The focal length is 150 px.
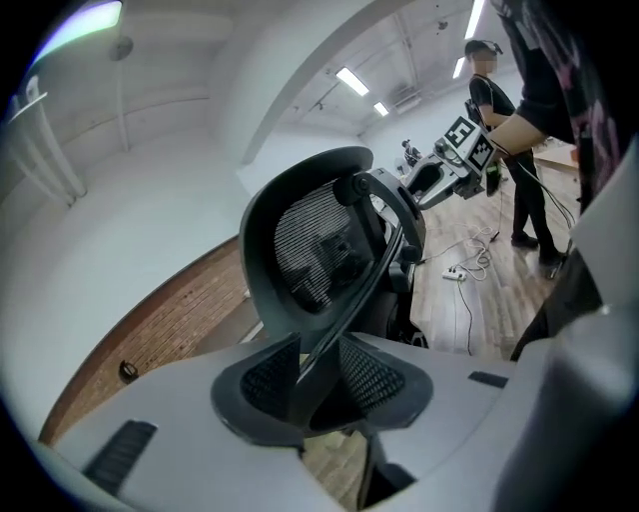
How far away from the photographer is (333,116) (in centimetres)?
324.7

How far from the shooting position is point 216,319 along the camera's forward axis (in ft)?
4.573

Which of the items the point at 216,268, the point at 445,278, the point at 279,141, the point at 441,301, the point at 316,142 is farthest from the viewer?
the point at 316,142

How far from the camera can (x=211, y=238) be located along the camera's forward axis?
1436mm

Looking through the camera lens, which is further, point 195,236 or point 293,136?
point 293,136

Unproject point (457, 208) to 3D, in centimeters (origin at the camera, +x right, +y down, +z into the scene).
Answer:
(253.6, -89.0, 214.0)

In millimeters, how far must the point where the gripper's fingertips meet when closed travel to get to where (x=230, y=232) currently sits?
1857

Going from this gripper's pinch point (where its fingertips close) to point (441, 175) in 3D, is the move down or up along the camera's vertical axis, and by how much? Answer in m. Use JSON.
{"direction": "up", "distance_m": 0.203}

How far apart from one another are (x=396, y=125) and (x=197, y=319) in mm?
7081

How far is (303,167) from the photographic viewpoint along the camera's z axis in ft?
0.466

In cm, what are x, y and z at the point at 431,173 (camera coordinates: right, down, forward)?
(23.2, -17.3, 24.8)

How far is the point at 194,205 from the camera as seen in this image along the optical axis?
4.426 ft

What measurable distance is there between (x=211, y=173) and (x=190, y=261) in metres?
1.140

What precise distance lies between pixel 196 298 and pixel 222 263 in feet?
1.612

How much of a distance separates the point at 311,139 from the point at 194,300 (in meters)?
3.901

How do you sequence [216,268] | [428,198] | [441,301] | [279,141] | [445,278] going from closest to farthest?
[428,198] → [441,301] → [445,278] → [216,268] → [279,141]

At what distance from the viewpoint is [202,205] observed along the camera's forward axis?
1.414m

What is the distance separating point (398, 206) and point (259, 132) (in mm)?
1821

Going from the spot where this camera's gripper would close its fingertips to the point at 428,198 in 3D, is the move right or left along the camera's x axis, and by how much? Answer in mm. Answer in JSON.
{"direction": "right", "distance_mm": 186}

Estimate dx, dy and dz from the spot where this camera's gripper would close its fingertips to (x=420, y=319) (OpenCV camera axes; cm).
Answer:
(83.0, 47.2, 95.8)

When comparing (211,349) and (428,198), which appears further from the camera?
(211,349)

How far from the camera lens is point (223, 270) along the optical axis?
1.578 metres

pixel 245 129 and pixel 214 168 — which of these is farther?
pixel 214 168

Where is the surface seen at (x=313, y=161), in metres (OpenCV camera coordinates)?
(-0.008, -0.102, 0.145)

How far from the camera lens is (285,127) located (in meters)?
2.577

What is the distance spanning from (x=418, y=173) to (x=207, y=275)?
1.927 metres

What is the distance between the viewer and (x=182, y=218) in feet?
4.090
